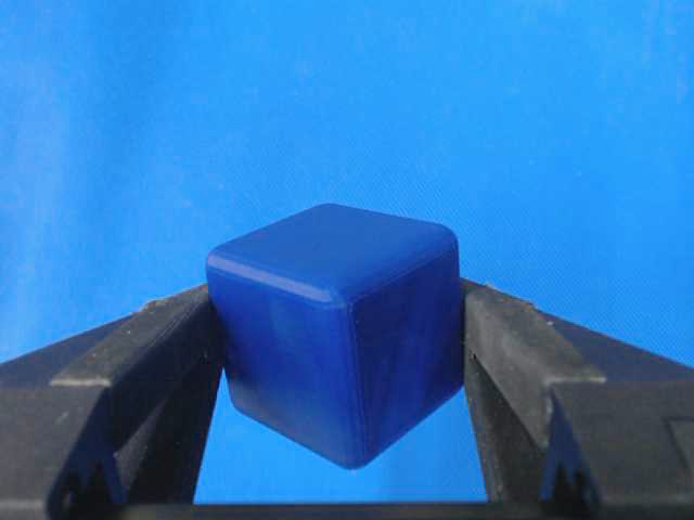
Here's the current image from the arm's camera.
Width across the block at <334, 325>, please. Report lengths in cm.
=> 4.5 centimeters, roughly.
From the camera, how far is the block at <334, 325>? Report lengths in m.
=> 0.109 meters or so.
